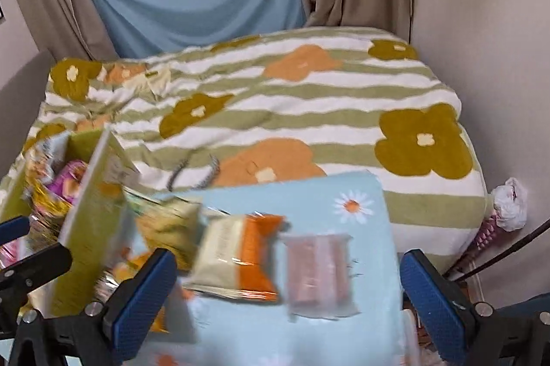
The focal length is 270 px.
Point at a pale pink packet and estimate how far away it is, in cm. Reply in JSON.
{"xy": [318, 273], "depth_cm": 26.8}
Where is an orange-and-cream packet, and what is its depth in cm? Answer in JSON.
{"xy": [239, 256], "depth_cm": 26.8}
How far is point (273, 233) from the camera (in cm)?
34.0
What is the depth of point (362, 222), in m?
0.332
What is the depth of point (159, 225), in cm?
26.6
